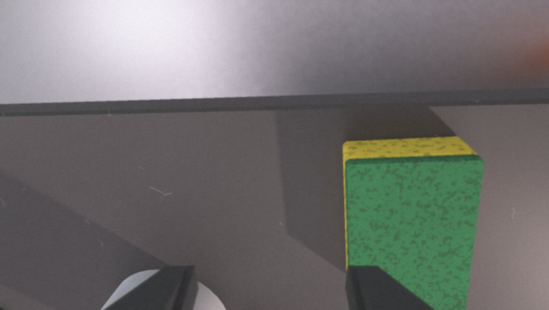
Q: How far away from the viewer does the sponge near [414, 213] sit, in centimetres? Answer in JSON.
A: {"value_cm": 16.6}
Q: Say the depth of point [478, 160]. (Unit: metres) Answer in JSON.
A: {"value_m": 0.153}
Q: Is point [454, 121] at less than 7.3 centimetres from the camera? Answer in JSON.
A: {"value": false}
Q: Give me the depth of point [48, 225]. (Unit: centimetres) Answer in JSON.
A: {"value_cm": 24.3}
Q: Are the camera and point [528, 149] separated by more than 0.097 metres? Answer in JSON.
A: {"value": true}
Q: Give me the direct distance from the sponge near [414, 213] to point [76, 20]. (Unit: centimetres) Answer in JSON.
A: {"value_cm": 89.7}
